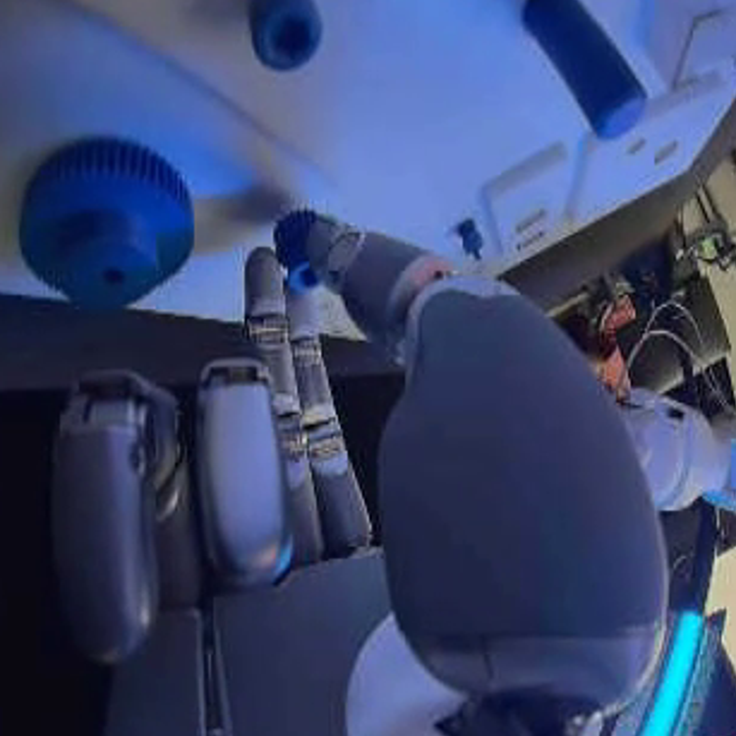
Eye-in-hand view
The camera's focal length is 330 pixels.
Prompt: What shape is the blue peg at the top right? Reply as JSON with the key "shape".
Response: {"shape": "cylinder"}

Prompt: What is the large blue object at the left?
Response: It is a blue gear with a hub.

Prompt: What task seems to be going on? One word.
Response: Assembly

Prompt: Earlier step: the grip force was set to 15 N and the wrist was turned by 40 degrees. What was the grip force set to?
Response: The grip force was set to 15 N.

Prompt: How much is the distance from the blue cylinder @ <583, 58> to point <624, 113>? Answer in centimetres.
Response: 1.5

